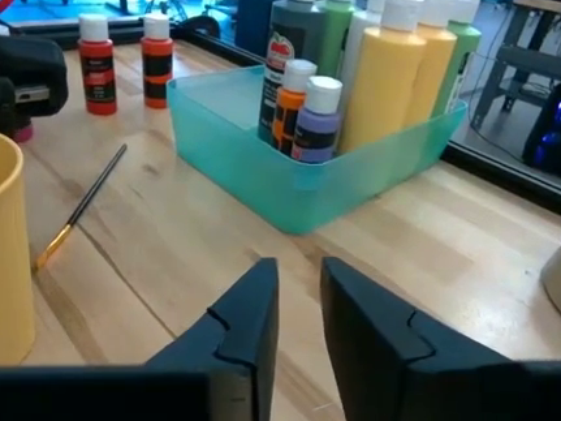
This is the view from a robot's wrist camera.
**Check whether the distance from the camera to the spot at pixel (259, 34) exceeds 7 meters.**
no

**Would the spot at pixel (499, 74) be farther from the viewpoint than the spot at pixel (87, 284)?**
yes

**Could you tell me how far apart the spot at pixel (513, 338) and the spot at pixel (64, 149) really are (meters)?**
0.394 meters

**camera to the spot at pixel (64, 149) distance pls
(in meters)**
0.387 meters

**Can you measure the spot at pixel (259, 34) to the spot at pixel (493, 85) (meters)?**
1.807 meters

